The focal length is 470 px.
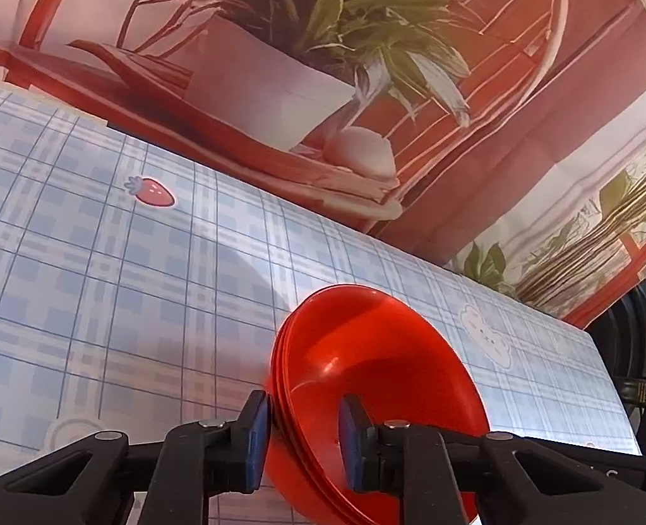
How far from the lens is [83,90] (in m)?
0.348

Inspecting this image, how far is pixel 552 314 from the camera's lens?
72.0 cm

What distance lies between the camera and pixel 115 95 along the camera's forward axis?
1.176 feet

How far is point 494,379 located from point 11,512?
0.361 m

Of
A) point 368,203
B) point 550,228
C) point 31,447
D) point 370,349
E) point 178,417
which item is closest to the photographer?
point 31,447

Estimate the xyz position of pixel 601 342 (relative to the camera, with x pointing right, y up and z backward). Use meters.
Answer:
(0.573, -0.154, -0.839)

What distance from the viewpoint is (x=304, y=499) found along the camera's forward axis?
0.146 m

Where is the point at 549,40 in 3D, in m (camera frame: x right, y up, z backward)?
(0.212, 0.209, -0.371)

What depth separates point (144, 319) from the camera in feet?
0.675

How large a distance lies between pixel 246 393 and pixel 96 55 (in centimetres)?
29.9

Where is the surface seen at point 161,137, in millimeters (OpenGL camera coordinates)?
(-142, 113, -395)

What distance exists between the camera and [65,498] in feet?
0.202

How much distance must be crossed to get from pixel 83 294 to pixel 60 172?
81mm

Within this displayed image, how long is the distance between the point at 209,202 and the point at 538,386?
1.086ft

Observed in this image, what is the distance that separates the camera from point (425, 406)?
8.56 inches

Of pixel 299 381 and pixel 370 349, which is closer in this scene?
pixel 299 381

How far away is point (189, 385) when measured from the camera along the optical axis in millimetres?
199

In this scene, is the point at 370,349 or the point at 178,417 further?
the point at 370,349

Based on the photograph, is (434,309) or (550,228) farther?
(550,228)

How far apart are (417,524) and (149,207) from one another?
0.232m

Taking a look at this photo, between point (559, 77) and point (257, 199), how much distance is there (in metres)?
0.326

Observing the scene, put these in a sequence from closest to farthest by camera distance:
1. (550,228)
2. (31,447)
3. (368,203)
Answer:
(31,447) → (368,203) → (550,228)

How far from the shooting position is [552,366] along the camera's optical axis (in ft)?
1.462
